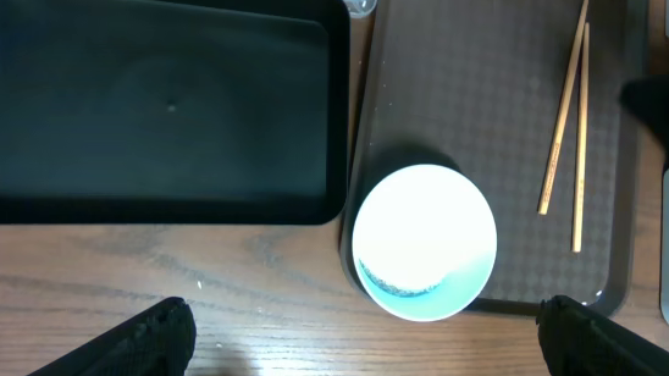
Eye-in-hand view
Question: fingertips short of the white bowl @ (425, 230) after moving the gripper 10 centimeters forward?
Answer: Yes.

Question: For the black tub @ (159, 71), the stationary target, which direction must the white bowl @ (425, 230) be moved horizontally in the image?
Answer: Left.

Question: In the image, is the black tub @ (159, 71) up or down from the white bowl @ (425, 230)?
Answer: Up.

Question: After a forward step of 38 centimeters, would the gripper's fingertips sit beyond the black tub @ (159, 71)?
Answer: Yes.

